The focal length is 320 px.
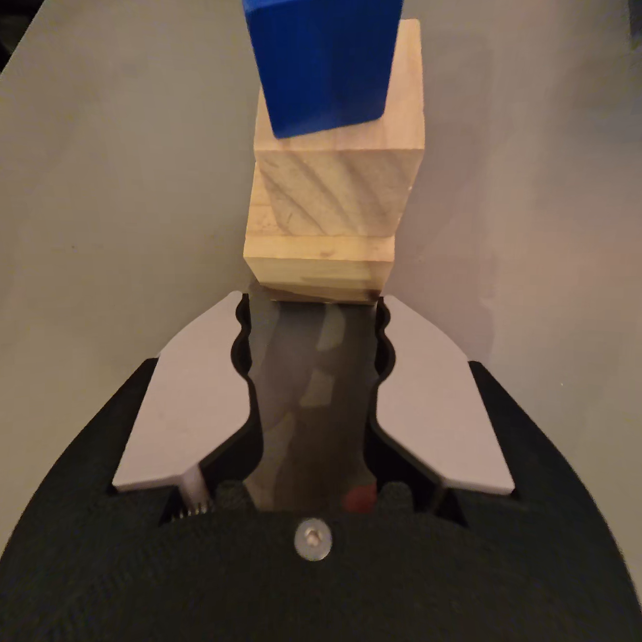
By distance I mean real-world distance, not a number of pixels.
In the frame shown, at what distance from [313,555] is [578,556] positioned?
0.142ft

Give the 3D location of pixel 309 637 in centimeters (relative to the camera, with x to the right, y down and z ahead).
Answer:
(-0.2, 4.0, 4.2)

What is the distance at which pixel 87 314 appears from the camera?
6.26 inches

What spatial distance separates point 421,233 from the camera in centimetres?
16.1

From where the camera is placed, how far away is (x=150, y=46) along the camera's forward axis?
0.661 ft

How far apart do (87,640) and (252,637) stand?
0.021 meters

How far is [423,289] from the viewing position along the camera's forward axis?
0.505 feet

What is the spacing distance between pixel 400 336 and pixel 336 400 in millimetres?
54

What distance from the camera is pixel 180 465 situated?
0.211 feet

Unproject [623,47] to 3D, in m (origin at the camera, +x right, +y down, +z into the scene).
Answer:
(0.170, -0.154, 0.181)

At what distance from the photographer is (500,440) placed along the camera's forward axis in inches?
2.82

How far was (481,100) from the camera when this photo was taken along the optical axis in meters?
0.178

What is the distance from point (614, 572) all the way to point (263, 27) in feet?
0.339

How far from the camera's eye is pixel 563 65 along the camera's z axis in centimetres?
18.1

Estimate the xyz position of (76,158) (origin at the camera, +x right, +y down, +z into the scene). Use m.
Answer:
(-0.144, -0.096, 0.183)

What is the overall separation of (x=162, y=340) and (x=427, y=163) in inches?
6.45

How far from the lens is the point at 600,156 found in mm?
166
